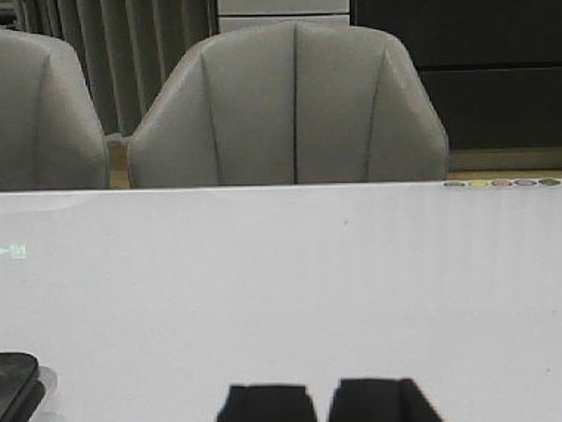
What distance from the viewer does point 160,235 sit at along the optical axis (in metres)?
0.74

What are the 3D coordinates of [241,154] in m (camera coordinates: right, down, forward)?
(-0.063, -0.089, 1.152)

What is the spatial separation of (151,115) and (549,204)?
1.964 ft

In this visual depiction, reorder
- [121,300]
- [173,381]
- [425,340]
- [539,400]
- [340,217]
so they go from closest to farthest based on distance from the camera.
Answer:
[539,400] → [173,381] → [425,340] → [121,300] → [340,217]

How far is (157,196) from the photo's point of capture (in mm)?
864

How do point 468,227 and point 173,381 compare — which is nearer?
point 173,381

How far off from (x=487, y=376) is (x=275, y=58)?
0.79m

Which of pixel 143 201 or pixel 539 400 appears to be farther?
pixel 143 201

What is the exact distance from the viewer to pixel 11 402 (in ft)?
1.34

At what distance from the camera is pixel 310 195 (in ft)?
2.77

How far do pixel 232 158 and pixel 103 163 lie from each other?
0.646ft

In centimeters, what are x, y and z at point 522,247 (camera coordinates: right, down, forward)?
(22.6, 3.4, 67.1)

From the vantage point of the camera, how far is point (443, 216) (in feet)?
2.48

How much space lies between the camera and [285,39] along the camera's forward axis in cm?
116.6

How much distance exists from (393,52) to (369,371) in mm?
720

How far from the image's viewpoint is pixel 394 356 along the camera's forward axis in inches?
19.75

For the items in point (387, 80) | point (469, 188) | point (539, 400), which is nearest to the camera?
point (539, 400)

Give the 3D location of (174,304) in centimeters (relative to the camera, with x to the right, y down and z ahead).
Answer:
(-8.7, 7.7, 59.5)

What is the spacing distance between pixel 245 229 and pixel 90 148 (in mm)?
417

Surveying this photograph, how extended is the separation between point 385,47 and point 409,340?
68.6cm

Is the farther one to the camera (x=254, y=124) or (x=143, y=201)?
(x=254, y=124)

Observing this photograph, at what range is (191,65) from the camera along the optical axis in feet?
3.74

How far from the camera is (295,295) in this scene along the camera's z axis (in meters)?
0.60
